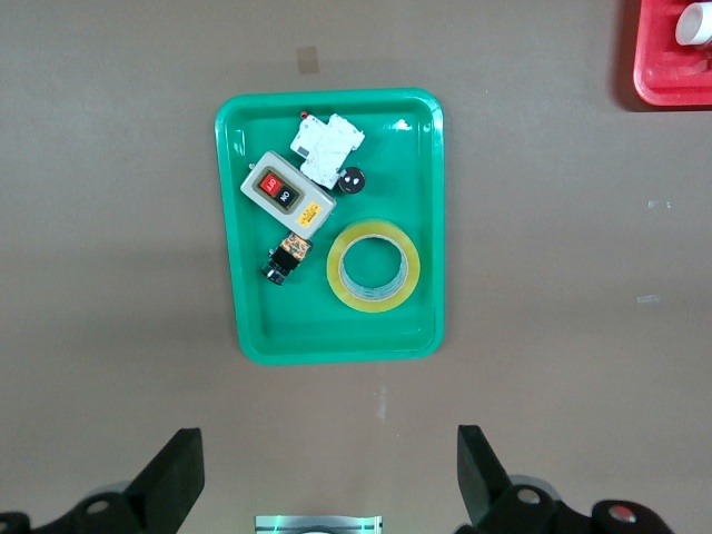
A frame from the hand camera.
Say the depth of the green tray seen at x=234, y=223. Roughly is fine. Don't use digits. fifty-two centimetres
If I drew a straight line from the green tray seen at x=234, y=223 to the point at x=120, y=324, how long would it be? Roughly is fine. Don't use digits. twenty-two centimetres
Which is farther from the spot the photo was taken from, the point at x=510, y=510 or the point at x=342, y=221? the point at x=342, y=221
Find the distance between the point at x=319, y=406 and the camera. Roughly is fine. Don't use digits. sixty-one centimetres
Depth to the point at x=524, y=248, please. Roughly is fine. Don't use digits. fifty-six centimetres
